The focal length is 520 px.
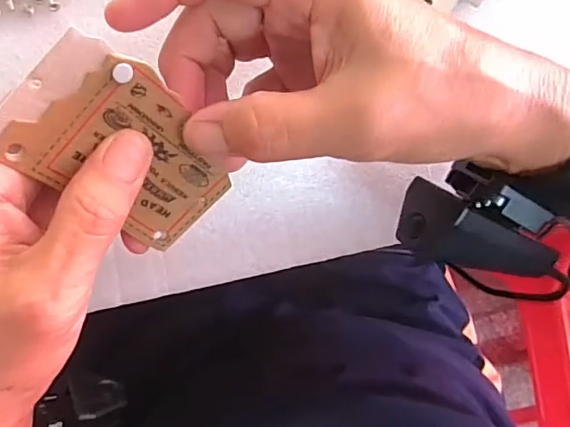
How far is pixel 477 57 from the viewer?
16.8 centimetres

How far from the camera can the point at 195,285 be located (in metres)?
0.264

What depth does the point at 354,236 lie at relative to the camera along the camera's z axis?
275 millimetres

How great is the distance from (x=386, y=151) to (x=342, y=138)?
0.015m

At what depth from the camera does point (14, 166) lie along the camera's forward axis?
0.168 m

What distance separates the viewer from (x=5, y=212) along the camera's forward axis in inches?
6.54

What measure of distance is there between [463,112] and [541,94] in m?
0.030

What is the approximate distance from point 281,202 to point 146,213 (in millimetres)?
84

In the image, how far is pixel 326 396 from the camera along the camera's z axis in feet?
1.025

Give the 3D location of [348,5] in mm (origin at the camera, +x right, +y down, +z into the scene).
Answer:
(20, -66, 159)

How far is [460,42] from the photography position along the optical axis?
6.64 inches

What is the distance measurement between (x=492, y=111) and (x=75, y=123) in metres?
0.139

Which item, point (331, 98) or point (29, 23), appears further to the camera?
point (29, 23)

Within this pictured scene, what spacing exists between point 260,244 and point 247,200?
0.024 metres

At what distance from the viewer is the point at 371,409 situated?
11.89 inches

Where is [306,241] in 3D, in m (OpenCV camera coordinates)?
(0.010, 0.013, 0.271)

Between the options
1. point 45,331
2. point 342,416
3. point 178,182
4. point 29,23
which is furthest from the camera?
point 342,416

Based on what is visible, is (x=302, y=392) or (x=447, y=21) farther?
(x=302, y=392)

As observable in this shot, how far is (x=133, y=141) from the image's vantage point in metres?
0.178

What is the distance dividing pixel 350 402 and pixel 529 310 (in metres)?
0.432

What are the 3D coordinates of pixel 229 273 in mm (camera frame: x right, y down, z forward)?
(-29, 29, 265)

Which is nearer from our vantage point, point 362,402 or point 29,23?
point 29,23

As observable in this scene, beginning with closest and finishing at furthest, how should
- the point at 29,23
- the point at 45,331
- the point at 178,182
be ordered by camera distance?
the point at 45,331 → the point at 178,182 → the point at 29,23
